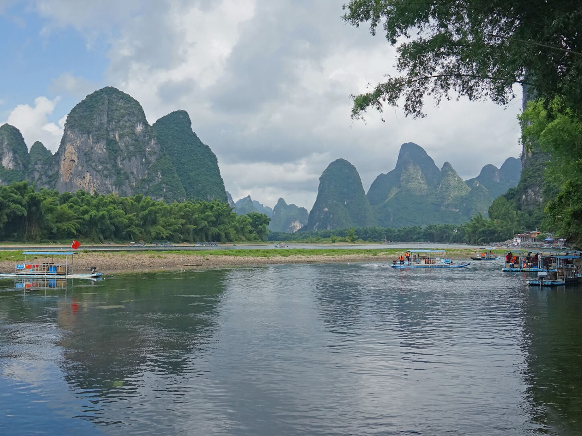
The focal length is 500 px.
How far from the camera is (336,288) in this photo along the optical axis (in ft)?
97.3

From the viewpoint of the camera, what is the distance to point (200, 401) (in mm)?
9017

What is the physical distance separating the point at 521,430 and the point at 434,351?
525 cm

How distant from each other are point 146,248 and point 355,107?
197ft

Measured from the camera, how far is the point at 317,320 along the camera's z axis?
18232 millimetres

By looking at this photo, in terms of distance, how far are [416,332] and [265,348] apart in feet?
17.1

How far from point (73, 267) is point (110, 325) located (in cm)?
2530

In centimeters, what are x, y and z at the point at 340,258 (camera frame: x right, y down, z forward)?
(626, 519, 6476)

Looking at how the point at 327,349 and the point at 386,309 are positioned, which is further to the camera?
the point at 386,309

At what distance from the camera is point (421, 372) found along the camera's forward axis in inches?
437

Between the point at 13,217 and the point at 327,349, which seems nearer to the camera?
the point at 327,349

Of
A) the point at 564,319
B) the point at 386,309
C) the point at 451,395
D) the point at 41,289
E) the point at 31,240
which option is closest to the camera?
the point at 451,395

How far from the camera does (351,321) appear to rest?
59.3 feet

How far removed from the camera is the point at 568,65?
13498mm

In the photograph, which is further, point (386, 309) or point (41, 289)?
point (41, 289)

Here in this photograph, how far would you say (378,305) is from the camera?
73.4 feet

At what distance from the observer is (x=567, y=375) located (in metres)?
10.9

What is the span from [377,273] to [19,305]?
27.9 m

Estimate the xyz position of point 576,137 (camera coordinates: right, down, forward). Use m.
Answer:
(13.73, -3.91, 25.04)

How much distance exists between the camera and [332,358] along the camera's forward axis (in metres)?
12.4

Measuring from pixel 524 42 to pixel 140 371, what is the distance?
12.0 m

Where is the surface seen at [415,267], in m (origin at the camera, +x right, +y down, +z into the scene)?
(11.95, 4.78, 48.92)

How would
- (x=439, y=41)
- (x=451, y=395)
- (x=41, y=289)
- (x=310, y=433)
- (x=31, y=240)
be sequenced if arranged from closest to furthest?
(x=310, y=433) → (x=451, y=395) → (x=439, y=41) → (x=41, y=289) → (x=31, y=240)
